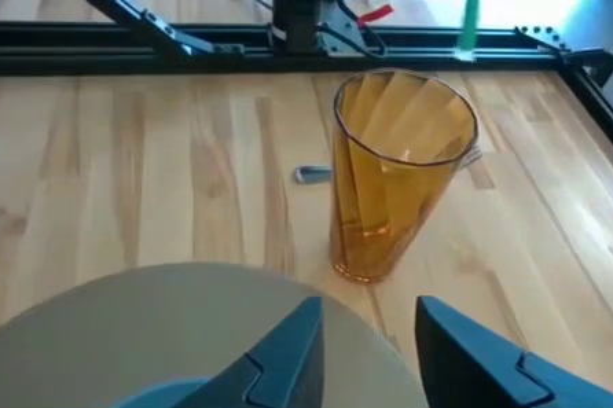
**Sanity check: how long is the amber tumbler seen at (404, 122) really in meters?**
That's around 0.130 m.

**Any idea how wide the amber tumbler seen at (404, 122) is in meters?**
I'd put it at 0.076 m.

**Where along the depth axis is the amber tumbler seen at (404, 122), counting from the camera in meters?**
Roughly 0.318 m from the viewpoint.

